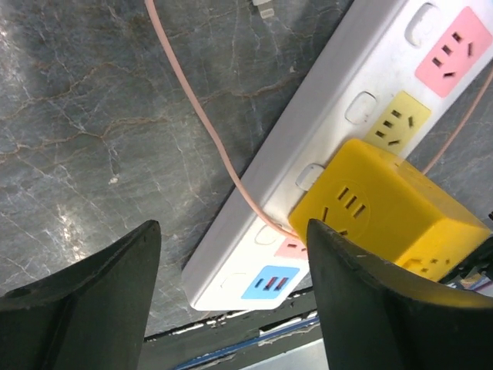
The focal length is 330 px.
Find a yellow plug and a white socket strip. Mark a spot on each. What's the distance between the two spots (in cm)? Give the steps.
Yellow plug: pixel (373, 196), depth ≈ 14.7 cm
White socket strip: pixel (368, 61), depth ≈ 14.3 cm
Difference in the image plane ≈ 5.9 cm
Depth difference = 14.7 - 14.3 = 0.4 cm
Total distance = sqrt(difference in the image plane^2 + depth difference^2) = sqrt(5.9^2 + 0.4^2) = 5.9 cm
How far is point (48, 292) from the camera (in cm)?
7.4
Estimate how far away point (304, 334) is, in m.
0.378
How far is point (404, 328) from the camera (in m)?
0.065
